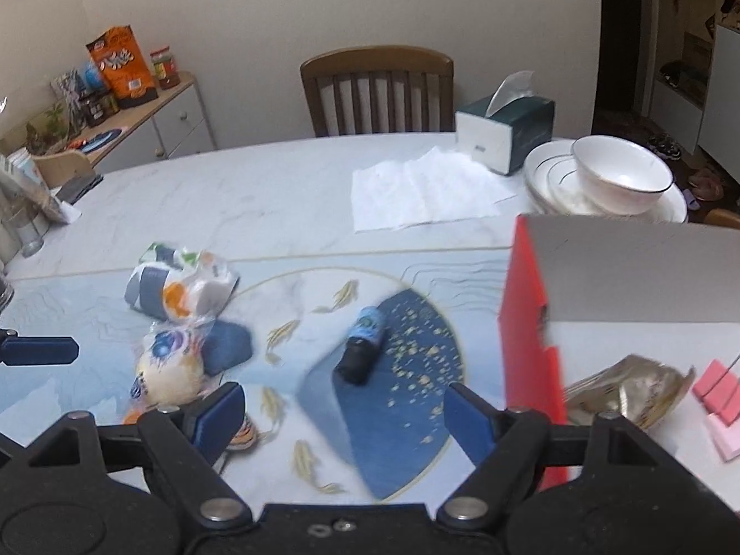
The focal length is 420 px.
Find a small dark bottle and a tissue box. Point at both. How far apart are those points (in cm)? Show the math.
Small dark bottle: pixel (365, 338), depth ≈ 31.4 cm
Tissue box: pixel (498, 140), depth ≈ 47.3 cm
Offset in the image plane ≈ 28.8 cm
Depth offset = 47.3 - 31.4 = 15.9 cm
Distance = √(offset in the image plane² + depth offset²) = √(28.8² + 15.9²) = 32.9 cm
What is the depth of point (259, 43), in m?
1.07
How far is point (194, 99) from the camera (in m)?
1.16
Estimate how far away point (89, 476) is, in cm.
5.5
